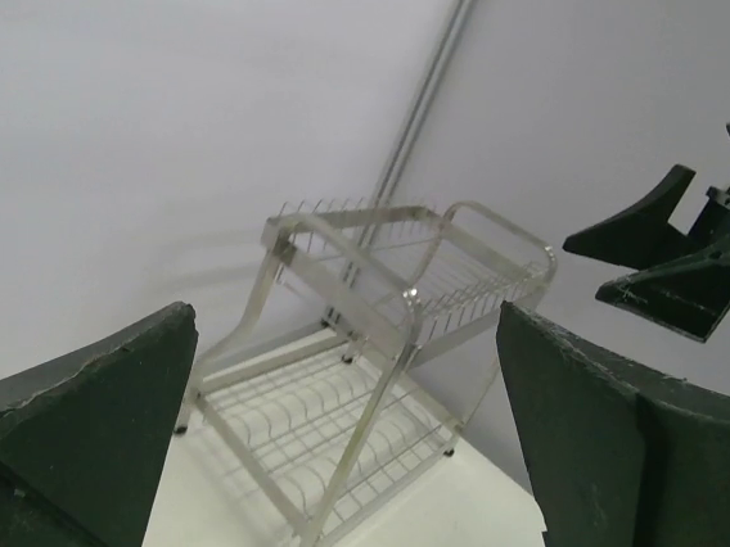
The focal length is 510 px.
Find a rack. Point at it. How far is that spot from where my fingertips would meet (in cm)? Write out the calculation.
Where the fingertips would meet: pixel (347, 310), depth: about 14.9 cm
Rack: pixel (328, 423), depth: about 86.2 cm
Forward = object depth - fingertip depth = 86.2 - 14.9 = 71.3 cm
Right of the fingertips: about -3.3 cm
Down from the fingertips: about 28.0 cm
Distance = sqrt(forward^2 + right^2 + down^2) = sqrt(71.3^2 + (-3.3)^2 + 28.0^2) = 76.7 cm
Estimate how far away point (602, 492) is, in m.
0.086
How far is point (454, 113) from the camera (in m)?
0.910
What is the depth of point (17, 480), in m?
0.069
